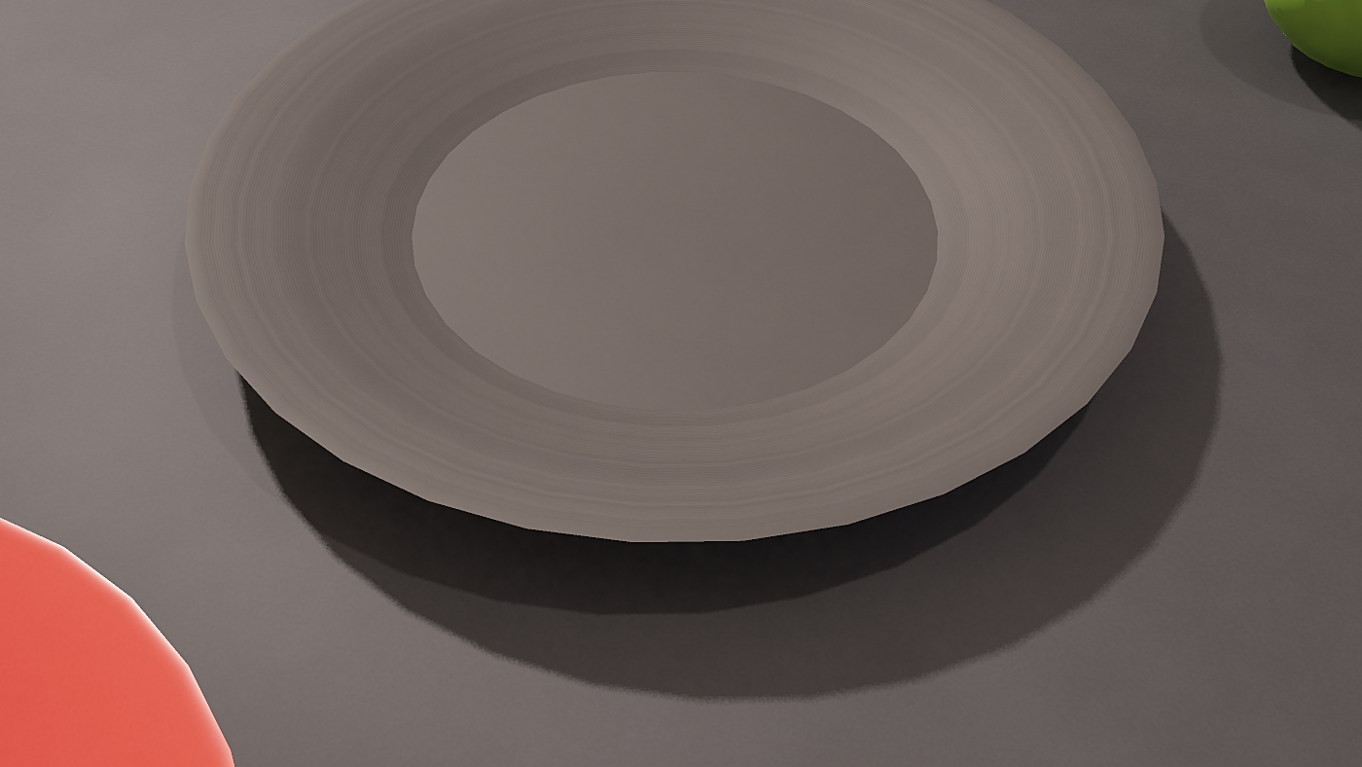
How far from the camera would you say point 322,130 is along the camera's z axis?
0.31 m

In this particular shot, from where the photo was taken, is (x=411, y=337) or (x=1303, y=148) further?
(x=1303, y=148)

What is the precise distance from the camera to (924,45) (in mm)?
335

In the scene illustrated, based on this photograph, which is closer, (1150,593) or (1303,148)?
(1150,593)

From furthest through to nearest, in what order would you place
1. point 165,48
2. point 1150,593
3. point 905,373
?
point 165,48 > point 905,373 > point 1150,593

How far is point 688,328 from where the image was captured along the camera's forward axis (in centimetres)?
27.8

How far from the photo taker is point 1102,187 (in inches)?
11.44

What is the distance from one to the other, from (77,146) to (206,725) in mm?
188

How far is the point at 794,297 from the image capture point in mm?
285

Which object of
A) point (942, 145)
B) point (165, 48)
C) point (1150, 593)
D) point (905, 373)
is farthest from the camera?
point (165, 48)

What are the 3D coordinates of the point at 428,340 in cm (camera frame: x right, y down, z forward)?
(-5.1, -0.9, 27.1)

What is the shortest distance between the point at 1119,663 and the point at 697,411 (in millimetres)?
89

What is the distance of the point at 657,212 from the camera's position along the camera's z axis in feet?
1.00

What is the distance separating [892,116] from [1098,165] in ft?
0.18

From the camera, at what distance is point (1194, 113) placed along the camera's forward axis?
0.34 metres

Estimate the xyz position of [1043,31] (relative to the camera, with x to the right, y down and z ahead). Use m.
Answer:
(0.098, -0.095, 0.365)

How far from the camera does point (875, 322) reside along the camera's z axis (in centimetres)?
28.0

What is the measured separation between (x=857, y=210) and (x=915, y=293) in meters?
0.03

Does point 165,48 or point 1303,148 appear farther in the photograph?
point 165,48

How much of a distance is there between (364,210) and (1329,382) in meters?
0.21

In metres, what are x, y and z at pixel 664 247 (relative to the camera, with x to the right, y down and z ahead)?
(-0.004, -0.030, 0.296)

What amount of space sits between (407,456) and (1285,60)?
0.851ft

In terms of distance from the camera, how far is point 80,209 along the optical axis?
1.015 feet
